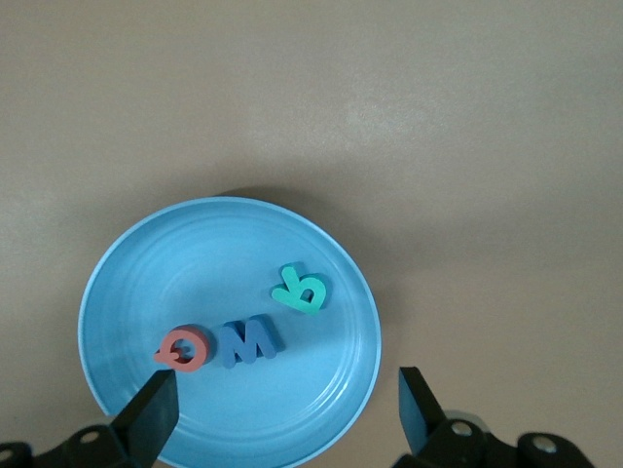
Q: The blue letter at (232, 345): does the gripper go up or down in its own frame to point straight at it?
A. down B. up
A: A
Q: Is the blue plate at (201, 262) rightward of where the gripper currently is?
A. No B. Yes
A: A
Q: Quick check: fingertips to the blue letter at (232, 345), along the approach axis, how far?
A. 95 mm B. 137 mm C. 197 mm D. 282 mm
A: A
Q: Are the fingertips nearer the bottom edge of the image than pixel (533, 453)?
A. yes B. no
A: B
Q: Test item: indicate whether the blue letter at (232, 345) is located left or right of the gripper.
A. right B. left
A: B
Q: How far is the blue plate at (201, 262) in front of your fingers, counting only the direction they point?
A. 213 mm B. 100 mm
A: B
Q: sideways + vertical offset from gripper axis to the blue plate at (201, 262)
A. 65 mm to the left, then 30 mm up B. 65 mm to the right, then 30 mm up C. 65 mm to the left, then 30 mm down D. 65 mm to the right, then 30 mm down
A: A
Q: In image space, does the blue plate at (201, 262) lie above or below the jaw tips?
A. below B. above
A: B
